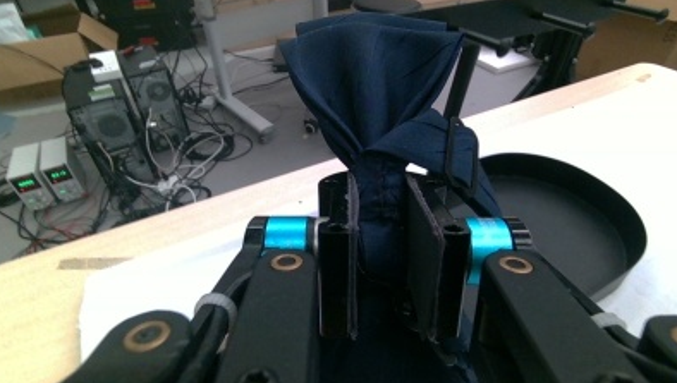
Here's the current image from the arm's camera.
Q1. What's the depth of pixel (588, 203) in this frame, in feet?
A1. 1.2 feet

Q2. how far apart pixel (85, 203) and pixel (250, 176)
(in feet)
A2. 2.0 feet

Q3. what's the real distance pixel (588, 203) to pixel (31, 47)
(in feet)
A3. 7.7 feet

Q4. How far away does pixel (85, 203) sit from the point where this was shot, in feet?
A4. 4.5 feet

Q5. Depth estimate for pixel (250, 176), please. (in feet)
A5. 4.8 feet

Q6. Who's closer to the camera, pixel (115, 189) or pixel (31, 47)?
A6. Pixel (115, 189)

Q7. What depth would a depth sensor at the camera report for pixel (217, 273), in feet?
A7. 1.0 feet

